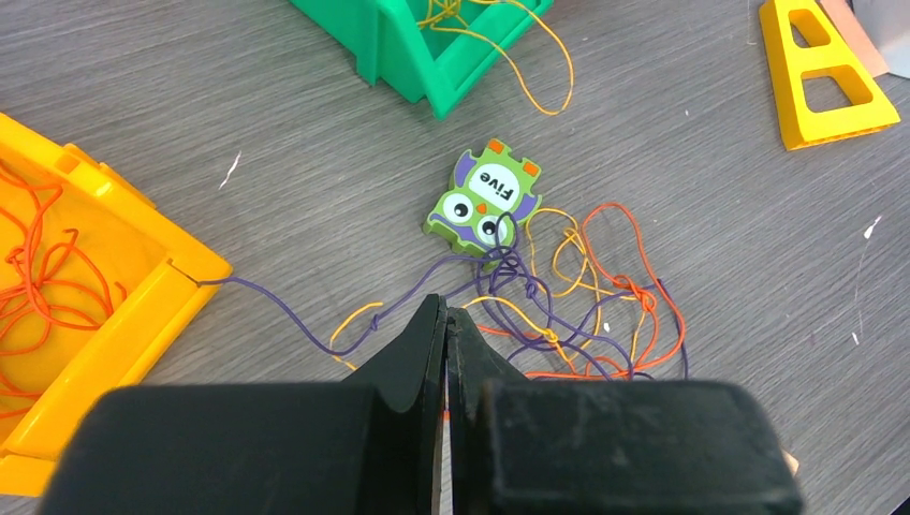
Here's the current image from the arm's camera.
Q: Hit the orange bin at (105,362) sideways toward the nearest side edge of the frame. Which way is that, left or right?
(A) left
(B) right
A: A
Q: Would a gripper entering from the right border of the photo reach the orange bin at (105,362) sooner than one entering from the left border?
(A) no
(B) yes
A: A
